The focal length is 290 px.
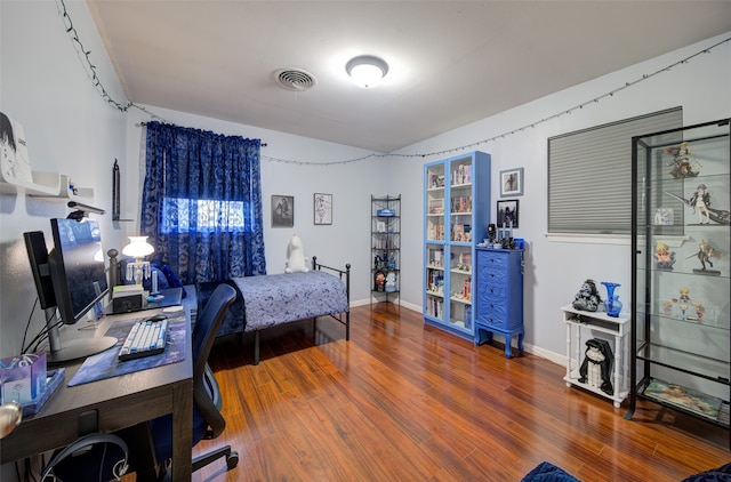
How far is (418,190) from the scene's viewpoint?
4395 millimetres

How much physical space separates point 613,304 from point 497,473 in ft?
5.14

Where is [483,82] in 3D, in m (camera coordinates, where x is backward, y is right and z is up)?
(-2.58, 1.05, 1.40)

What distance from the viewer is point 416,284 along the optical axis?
446 centimetres

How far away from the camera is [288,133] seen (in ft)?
13.2

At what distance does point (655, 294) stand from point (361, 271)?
345 cm

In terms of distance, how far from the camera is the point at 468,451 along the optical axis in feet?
5.66

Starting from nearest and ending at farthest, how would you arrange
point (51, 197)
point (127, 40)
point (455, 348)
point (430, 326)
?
point (51, 197) → point (127, 40) → point (455, 348) → point (430, 326)

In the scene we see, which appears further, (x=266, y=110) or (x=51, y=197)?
(x=266, y=110)

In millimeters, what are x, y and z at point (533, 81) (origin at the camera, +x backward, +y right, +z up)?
(-2568, 1483, 1403)

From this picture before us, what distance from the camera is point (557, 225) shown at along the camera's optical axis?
2.81 metres

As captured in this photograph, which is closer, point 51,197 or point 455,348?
point 51,197

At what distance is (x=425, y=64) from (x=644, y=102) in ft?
5.70

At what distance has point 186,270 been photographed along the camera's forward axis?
3.30m

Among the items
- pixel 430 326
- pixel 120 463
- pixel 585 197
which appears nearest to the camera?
pixel 120 463

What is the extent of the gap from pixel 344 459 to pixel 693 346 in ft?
7.70

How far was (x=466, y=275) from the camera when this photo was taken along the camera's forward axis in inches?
141

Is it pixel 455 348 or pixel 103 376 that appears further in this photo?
pixel 455 348

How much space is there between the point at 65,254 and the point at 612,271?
3.46 meters

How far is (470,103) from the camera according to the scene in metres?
3.01

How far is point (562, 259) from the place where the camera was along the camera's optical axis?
9.09ft

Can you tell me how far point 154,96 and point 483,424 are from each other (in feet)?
13.4

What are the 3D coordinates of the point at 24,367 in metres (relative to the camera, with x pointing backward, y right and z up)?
(-0.81, -0.94, -0.35)
